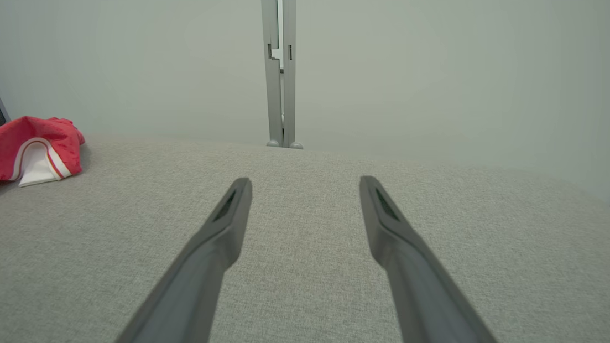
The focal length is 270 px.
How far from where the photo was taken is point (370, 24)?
2.045ft

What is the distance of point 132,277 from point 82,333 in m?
0.05

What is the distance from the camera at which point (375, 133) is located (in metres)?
0.75

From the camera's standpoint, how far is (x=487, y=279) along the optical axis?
244 mm

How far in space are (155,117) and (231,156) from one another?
55.0 centimetres

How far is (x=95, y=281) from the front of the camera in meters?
0.23

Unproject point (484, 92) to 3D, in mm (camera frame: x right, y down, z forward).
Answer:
(435, -193, 664)

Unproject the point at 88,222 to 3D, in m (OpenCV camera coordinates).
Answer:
(-0.237, 0.056, 0.286)

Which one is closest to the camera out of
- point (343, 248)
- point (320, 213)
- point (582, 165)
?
point (343, 248)

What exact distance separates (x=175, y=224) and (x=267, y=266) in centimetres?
11.5

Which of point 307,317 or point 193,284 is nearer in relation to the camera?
point 193,284

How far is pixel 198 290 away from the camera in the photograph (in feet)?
0.21

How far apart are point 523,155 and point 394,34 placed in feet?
1.55

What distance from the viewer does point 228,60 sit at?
0.71 metres

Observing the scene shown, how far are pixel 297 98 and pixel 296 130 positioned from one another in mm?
94

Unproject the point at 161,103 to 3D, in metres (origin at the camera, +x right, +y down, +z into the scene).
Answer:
(-0.436, -0.207, 0.803)

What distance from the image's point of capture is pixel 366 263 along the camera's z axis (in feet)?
0.83

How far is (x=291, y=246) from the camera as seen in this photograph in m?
0.27

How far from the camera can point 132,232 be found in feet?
0.90

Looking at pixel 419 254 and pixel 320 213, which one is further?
pixel 320 213

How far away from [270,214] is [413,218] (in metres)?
0.16

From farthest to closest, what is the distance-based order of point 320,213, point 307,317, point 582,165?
point 582,165 > point 320,213 > point 307,317

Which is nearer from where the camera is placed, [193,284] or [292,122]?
[193,284]
